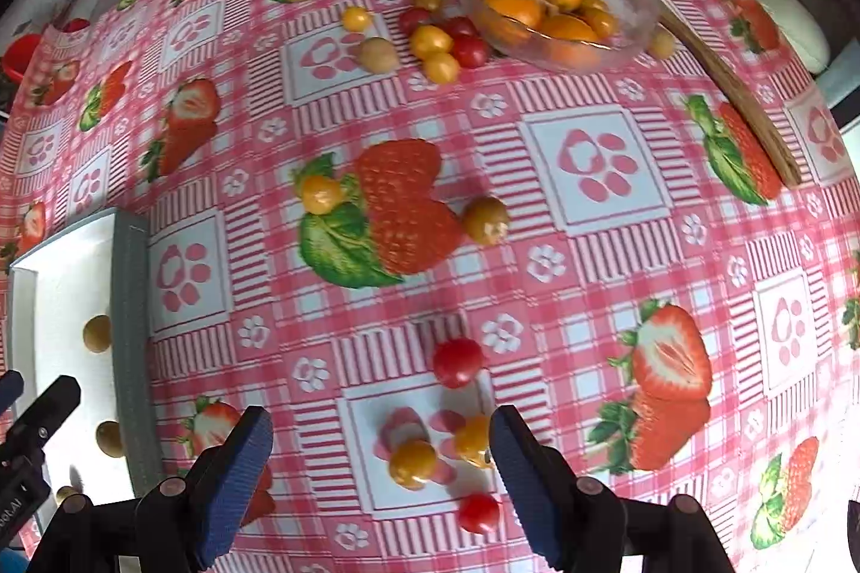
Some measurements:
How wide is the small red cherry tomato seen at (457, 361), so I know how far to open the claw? The estimated width of the small red cherry tomato seen at (457, 361) is 0.9 in.
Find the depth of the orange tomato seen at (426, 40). The orange tomato seen at (426, 40) appears at a camera distance of 6.6 in.
